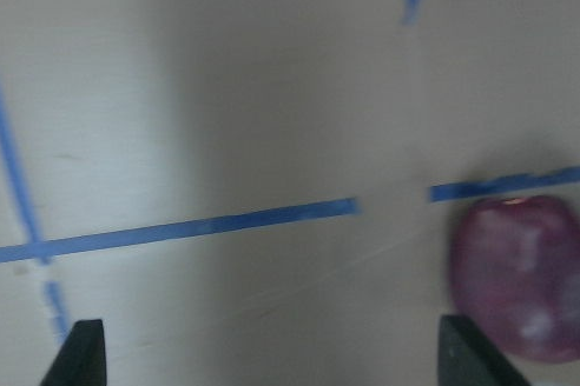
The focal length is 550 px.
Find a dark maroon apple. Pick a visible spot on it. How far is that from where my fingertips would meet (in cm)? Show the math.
Where the fingertips would meet: pixel (268, 328), depth ≈ 16.0 cm
Dark maroon apple: pixel (522, 265), depth ≈ 30.6 cm
Forward = object depth - fingertip depth = 30.6 - 16.0 = 14.6 cm
Right of the fingertips ≈ 15.4 cm
Down from the fingertips ≈ 1.7 cm
Distance = √(forward² + right² + down²) = √(14.6² + 15.4² + 1.7²) = 21.3 cm
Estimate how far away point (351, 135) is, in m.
0.314
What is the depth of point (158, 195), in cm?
32.7
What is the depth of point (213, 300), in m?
0.342
